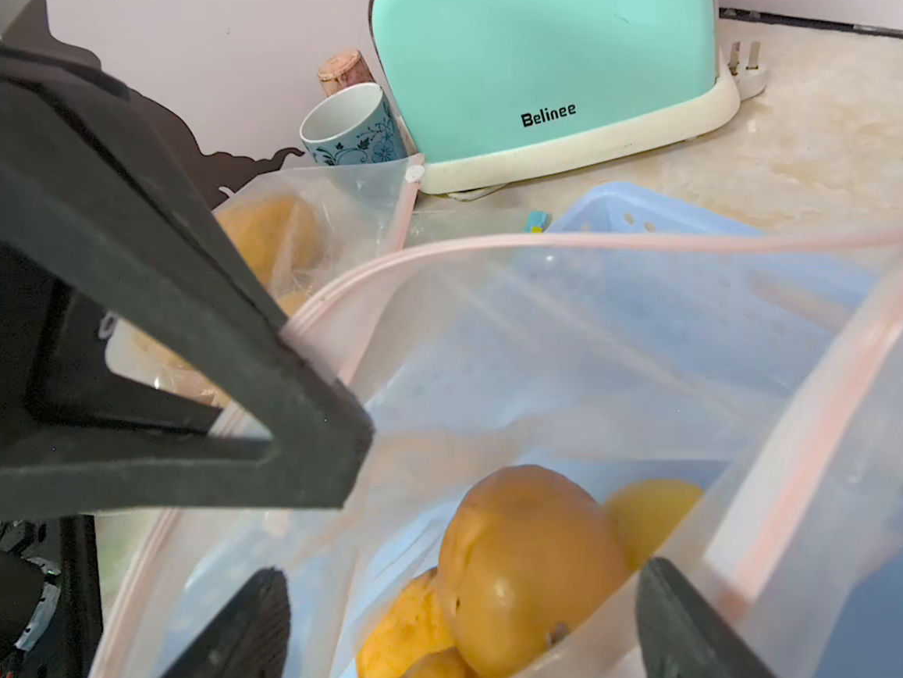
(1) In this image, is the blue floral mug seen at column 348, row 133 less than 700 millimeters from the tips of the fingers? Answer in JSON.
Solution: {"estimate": true}
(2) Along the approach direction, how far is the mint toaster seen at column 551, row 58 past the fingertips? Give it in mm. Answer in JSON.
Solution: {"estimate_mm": 355}
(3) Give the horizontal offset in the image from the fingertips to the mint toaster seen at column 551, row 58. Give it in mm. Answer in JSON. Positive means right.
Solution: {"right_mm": 62}
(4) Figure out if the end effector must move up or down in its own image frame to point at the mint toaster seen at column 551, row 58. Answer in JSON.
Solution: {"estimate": "up"}
